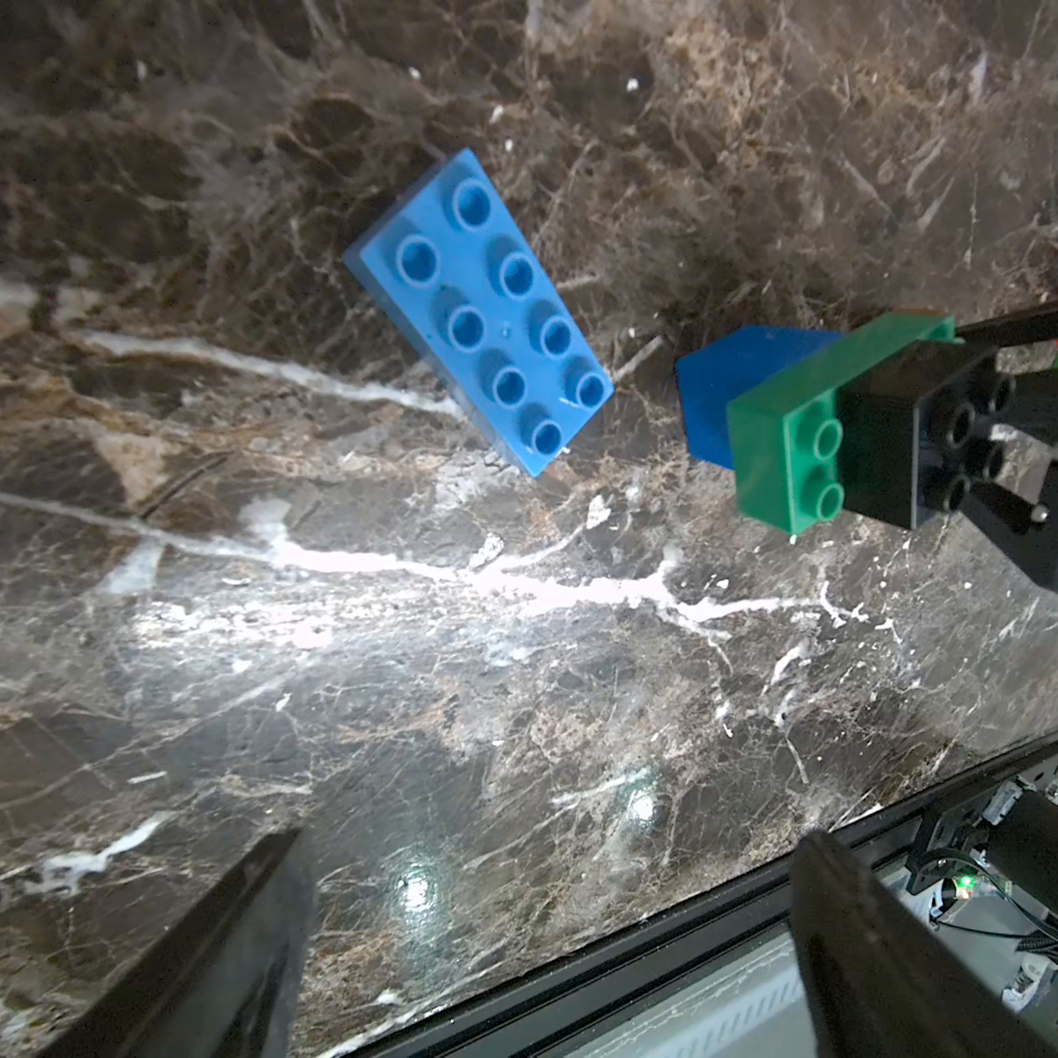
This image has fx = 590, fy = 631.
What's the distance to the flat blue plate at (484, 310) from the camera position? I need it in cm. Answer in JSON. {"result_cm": 13.4}
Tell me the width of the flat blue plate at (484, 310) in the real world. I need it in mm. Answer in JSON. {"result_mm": 32}
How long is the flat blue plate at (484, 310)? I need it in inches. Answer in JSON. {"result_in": 2.5}
